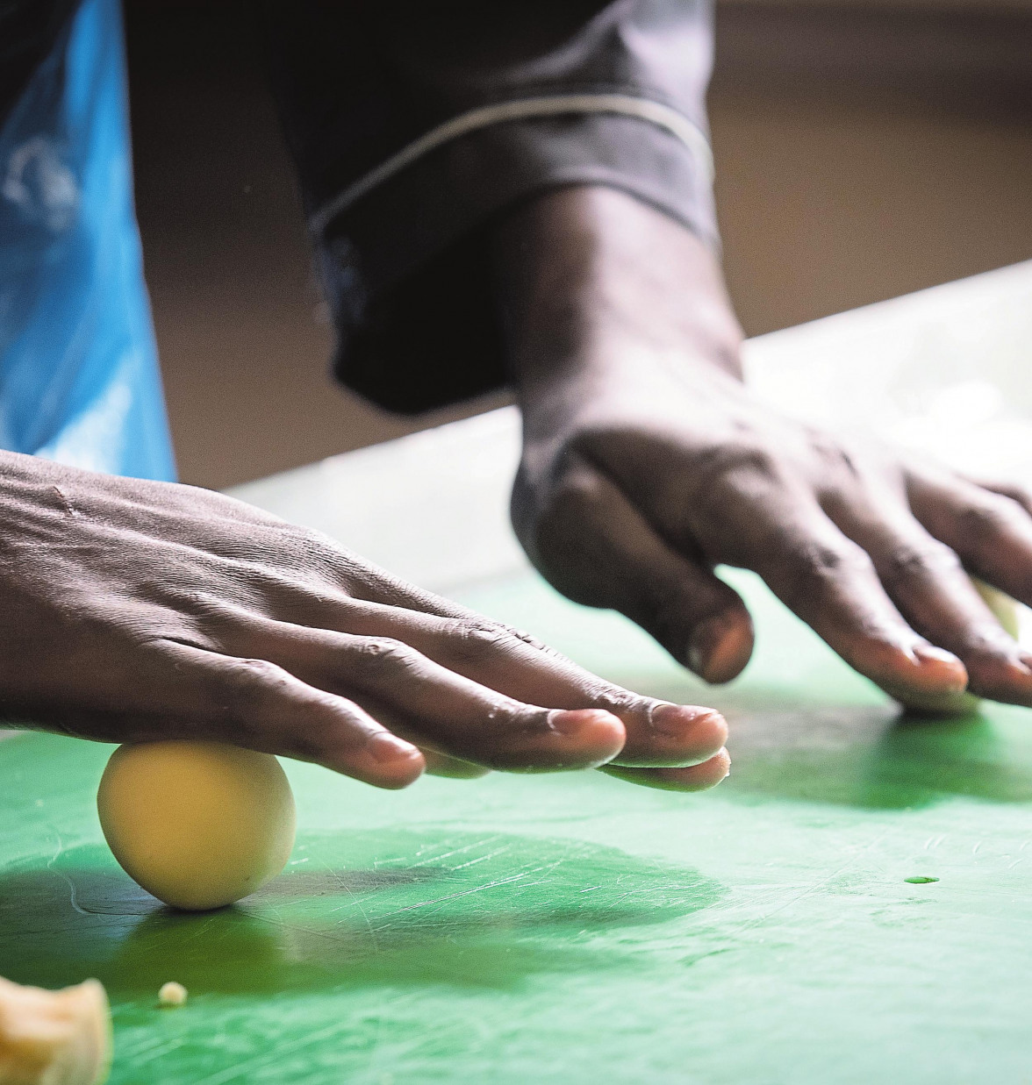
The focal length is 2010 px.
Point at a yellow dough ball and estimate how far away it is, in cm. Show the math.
Pixel: (197, 820)
Endpoints: (96, 795), (292, 845)
Size in the image = √((292 − 96)² + (845 − 795)²) = 202 px
Real size ≈ 4.5 cm
Distance from the camera = focal length × real size / size in the image = 2010 × 4.5 / 202 = 44.8 cm
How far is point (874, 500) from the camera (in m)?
0.61
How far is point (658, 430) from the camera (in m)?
0.62
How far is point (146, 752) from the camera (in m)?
0.46
